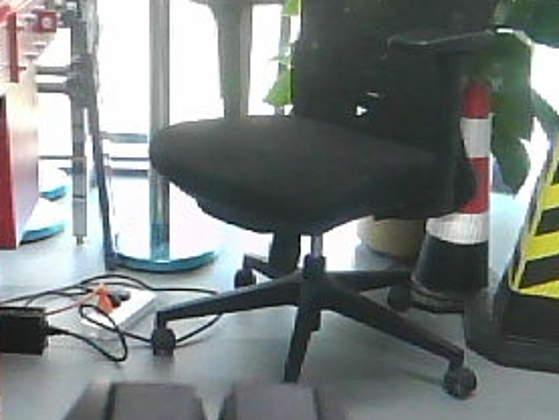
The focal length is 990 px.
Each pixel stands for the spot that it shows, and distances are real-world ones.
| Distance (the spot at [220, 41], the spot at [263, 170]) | 0.39 m |
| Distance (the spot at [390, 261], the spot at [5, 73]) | 1.40 m |
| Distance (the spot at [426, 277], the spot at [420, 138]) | 0.47 m |
